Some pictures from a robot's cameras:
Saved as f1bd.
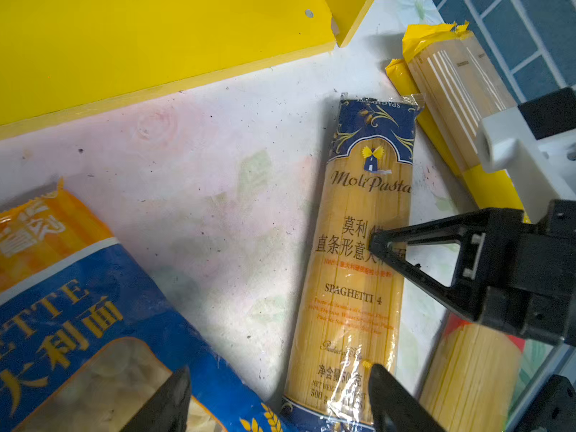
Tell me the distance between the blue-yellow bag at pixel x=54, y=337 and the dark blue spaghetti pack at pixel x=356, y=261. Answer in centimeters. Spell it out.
nineteen centimetres

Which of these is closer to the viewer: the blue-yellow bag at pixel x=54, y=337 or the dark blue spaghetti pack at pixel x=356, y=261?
the blue-yellow bag

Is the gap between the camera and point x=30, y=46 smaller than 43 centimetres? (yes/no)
yes

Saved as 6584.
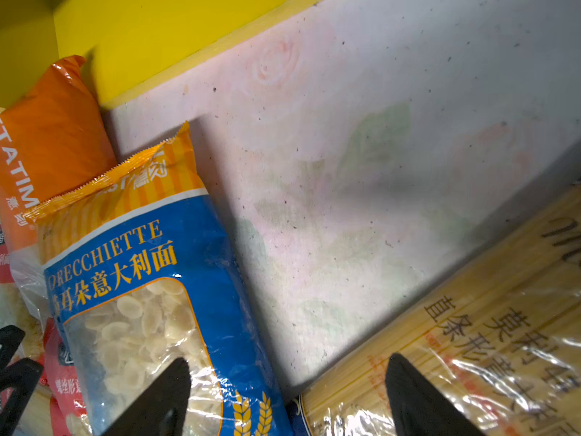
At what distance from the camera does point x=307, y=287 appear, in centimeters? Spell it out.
eighteen centimetres

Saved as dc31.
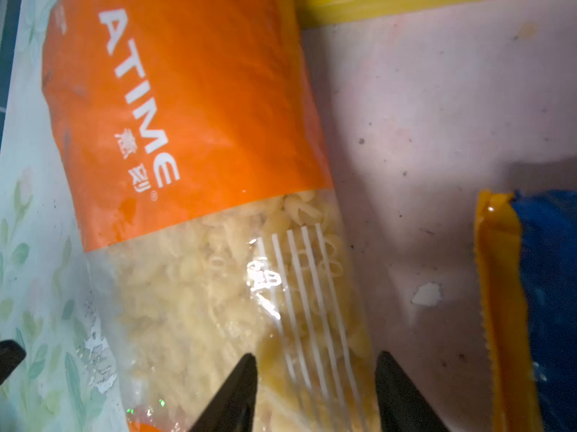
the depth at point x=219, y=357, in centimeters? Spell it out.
eleven centimetres

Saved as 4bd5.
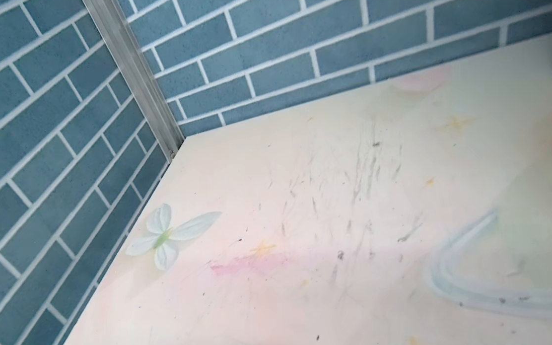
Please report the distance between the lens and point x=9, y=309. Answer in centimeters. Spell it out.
twenty-eight centimetres

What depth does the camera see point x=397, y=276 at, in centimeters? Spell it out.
twenty-five centimetres

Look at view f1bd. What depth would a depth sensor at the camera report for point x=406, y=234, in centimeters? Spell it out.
eighteen centimetres

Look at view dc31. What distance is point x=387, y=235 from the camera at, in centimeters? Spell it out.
eleven centimetres

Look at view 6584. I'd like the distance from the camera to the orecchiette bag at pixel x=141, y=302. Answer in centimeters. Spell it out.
sixteen centimetres

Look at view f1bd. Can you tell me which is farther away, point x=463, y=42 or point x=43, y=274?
point x=463, y=42

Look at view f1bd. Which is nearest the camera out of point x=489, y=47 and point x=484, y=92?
point x=484, y=92

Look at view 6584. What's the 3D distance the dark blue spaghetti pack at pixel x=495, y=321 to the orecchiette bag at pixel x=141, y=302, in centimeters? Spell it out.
twenty-one centimetres

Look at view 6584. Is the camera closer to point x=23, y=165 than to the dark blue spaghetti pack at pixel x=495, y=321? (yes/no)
no

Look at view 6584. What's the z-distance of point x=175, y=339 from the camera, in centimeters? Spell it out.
sixteen centimetres

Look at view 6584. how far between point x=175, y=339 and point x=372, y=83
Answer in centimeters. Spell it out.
twenty centimetres

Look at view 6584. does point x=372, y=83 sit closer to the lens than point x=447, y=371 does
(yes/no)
no

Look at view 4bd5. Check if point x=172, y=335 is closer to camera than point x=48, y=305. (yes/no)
yes

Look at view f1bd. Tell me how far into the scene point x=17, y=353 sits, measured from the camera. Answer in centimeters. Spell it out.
ten centimetres

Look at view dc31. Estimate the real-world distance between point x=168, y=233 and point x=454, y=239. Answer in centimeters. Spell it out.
twelve centimetres

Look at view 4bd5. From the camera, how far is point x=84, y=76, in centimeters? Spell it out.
forty-three centimetres

